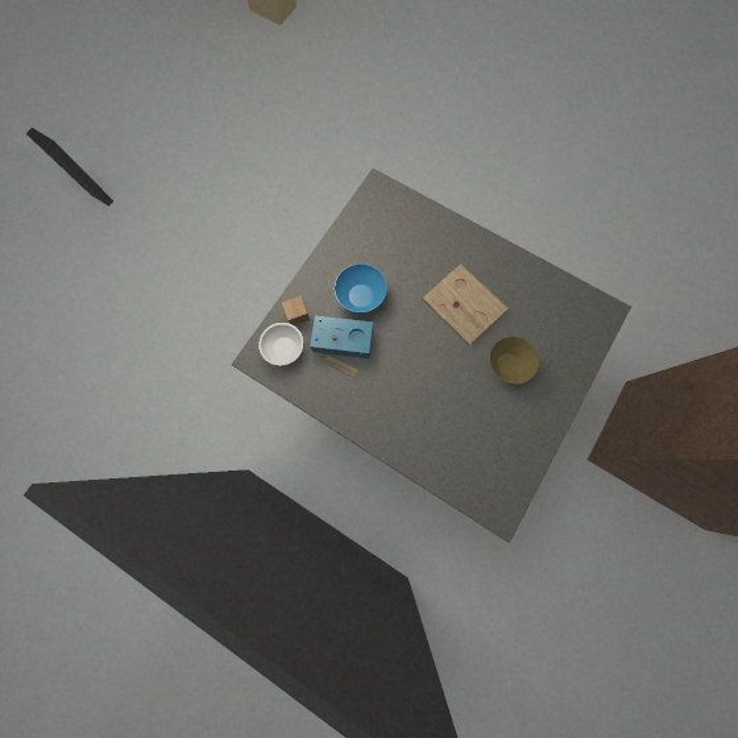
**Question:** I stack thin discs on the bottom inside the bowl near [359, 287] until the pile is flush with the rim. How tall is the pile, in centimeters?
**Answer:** 4.8

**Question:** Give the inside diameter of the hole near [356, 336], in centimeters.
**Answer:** 3.8

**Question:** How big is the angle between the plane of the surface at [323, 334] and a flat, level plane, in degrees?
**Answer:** 1

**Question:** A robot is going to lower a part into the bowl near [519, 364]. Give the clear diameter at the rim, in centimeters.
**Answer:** 11.0

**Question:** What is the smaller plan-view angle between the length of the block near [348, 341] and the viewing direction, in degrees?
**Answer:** 81

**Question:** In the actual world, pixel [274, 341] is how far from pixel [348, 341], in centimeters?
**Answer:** 18.8

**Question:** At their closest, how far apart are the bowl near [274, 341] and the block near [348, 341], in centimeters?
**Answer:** 1.8

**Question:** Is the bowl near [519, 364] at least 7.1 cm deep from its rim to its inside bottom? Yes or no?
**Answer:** No.

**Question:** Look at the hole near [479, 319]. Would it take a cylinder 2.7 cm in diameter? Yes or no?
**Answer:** Yes.

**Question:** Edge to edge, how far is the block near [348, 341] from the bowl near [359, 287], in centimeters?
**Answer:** 1.9

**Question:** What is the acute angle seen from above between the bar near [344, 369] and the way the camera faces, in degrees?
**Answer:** 62

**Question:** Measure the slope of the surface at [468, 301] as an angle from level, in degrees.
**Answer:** 0

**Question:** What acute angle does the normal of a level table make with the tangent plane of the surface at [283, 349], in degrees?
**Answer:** 89

